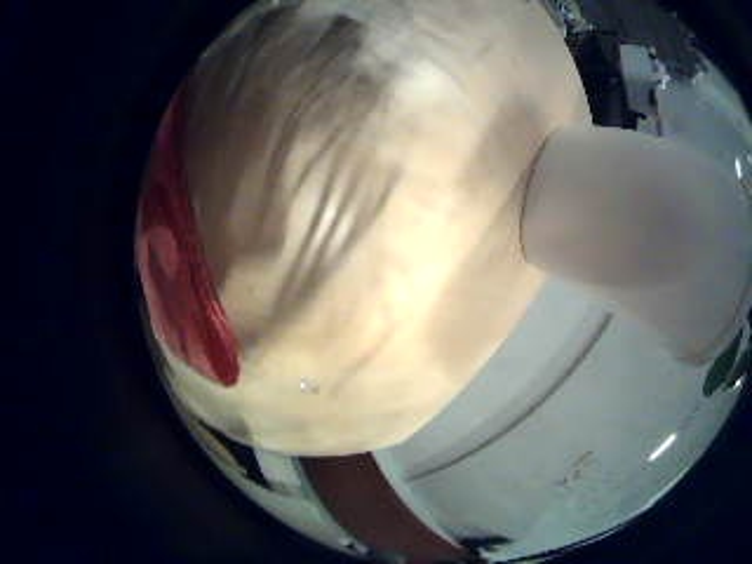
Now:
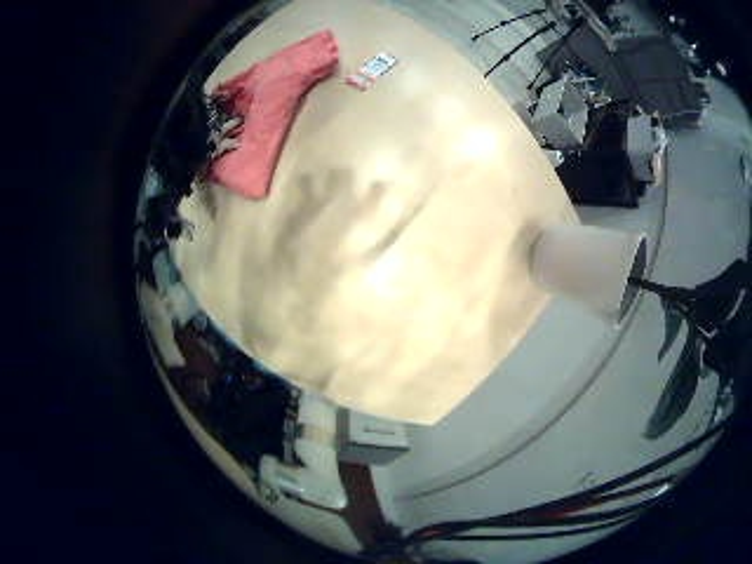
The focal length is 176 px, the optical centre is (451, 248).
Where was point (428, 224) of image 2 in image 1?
out of view
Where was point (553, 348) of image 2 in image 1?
[536, 314]
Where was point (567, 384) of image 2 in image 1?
[556, 356]
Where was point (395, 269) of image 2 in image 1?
out of view
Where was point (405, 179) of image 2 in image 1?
out of view
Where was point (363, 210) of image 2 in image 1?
out of view
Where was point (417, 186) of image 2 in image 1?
out of view
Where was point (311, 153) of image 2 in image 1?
out of view
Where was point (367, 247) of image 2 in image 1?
out of view
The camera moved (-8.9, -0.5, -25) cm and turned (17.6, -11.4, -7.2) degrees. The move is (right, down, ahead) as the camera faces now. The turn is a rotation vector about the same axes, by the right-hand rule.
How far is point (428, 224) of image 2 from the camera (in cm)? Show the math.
Same point in image 1: out of view, so can't triangulate
Depth ≈ 28.5 cm
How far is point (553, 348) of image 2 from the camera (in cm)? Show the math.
Same point in image 1: (536, 314)
Lens distortion: too large to triangulate
Depth ≈ 68.3 cm
